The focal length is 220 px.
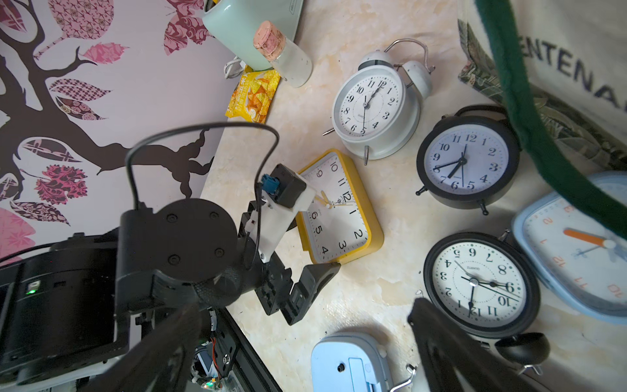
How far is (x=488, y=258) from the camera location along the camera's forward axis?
200 mm

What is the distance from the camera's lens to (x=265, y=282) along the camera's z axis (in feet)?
0.818

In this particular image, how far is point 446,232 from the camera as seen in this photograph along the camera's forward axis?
0.843ft

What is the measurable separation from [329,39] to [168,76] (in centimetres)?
41.3

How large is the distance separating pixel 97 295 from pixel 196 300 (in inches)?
2.95

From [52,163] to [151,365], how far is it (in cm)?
62.9

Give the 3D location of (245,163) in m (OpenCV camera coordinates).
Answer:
(-0.147, -0.058, 0.535)

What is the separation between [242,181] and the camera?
52.7 cm

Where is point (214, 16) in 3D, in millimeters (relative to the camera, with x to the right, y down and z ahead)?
(-169, -297, 408)

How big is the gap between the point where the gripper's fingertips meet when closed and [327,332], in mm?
269

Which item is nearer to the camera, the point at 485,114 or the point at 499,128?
the point at 499,128

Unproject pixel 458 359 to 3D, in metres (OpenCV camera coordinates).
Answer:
(0.048, 0.050, 0.069)

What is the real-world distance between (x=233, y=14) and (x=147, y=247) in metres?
0.415

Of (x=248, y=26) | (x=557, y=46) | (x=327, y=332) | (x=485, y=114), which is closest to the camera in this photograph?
(x=557, y=46)

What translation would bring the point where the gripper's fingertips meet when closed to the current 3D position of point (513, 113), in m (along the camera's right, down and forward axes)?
(0.133, -0.095, 0.046)

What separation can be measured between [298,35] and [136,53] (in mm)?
376

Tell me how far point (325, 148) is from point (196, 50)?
464mm

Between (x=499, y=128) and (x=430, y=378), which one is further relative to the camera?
(x=499, y=128)

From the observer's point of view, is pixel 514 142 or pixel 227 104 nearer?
pixel 514 142

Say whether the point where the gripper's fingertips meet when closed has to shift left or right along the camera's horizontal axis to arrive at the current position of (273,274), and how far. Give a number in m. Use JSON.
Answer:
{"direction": "left", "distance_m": 0.036}

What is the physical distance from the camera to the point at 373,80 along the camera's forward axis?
0.309 meters

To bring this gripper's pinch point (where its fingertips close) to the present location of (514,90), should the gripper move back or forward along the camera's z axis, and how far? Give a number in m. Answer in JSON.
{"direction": "forward", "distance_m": 0.036}

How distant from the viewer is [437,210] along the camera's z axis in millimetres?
267

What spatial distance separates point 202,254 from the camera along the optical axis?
16.0 centimetres

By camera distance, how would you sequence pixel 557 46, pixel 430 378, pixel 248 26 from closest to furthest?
pixel 430 378 → pixel 557 46 → pixel 248 26

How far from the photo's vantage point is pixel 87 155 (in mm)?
491

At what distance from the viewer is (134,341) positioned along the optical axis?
194 millimetres
